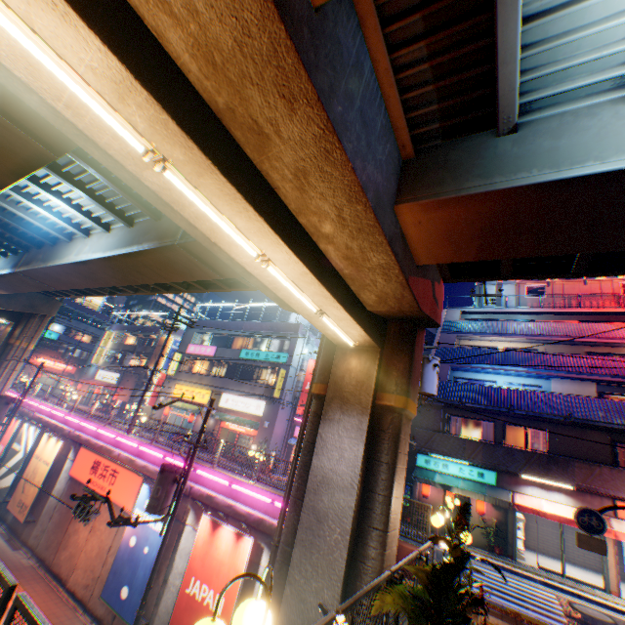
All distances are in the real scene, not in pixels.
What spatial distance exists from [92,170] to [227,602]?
575 inches

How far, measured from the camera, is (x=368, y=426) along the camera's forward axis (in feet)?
29.5

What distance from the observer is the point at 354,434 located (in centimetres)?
898

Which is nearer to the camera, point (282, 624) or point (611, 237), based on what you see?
point (611, 237)

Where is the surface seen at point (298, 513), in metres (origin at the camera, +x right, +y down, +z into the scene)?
(-0.41, 5.88, 9.15)

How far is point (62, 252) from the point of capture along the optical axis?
14.7m

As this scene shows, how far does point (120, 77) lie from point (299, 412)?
86.6 ft

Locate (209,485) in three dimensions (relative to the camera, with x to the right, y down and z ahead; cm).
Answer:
(-465, 782, 1410)

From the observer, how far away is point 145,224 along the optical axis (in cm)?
1155

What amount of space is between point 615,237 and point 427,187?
340 cm

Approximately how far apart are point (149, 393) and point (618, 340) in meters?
45.4

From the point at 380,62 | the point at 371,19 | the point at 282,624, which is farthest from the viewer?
the point at 282,624

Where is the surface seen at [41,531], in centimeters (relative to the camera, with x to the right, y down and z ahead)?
(-1534, 1241, 1769)

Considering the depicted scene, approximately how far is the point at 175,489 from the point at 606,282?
105 ft

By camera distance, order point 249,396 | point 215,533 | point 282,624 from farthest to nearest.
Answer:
point 249,396
point 215,533
point 282,624

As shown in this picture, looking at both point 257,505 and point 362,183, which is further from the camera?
point 257,505

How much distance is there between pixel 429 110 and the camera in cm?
576

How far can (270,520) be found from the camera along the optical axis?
456 inches

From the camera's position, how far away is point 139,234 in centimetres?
1139

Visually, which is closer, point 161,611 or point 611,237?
point 611,237

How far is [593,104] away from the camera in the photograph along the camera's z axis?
506 centimetres

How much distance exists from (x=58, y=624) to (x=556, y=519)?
2283 cm

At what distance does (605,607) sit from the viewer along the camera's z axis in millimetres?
12797
